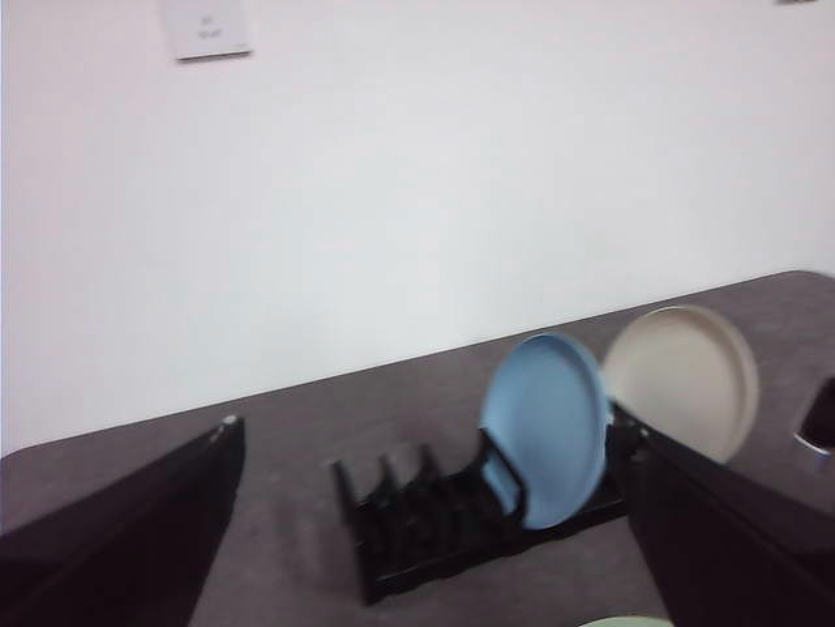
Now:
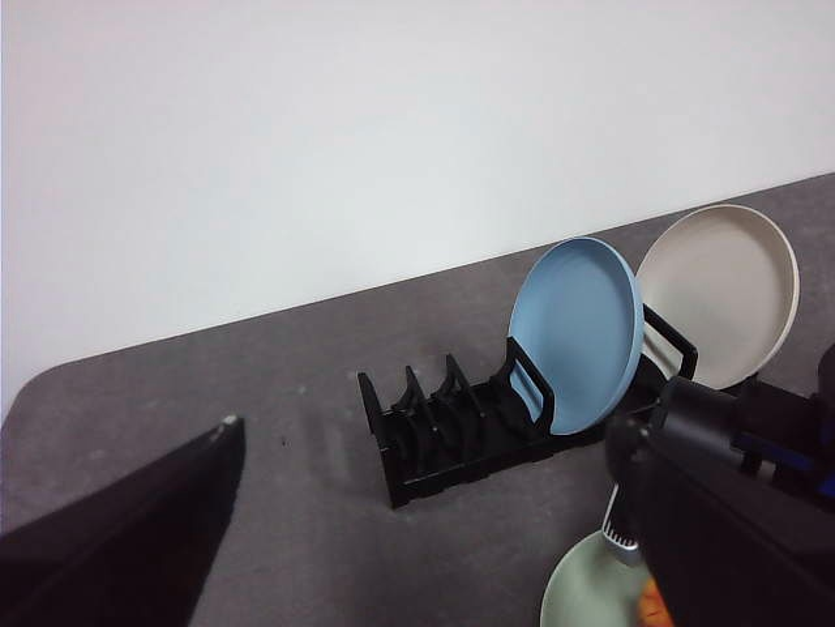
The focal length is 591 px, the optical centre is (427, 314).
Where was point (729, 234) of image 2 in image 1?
[689, 333]
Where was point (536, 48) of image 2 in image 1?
[509, 156]
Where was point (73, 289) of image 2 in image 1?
[48, 371]
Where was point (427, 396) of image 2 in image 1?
[402, 486]
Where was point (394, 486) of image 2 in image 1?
[368, 582]
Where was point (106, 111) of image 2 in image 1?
[98, 201]
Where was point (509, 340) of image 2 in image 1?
[481, 430]
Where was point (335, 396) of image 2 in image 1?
[309, 485]
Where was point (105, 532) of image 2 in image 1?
on the gripper
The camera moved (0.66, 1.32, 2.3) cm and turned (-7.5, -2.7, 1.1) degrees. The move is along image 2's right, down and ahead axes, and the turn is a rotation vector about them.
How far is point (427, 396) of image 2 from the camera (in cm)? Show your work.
In image 1: (402, 486)
Lens distortion: small
With the camera's turn undone = (402, 486) rotated by (7.5, 2.7, -1.1) degrees = (433, 405)
Shift in y = 405 - 396 = 9 px, too small to triangulate
Estimated depth ≈ 69.6 cm
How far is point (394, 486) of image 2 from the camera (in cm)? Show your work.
In image 1: (368, 582)
Lens distortion: small
With the camera's turn undone = (368, 582) rotated by (7.5, 2.7, -1.1) degrees = (402, 494)
Shift in x = 402 - 394 = 8 px, too small to triangulate
Estimated depth ≈ 55.9 cm
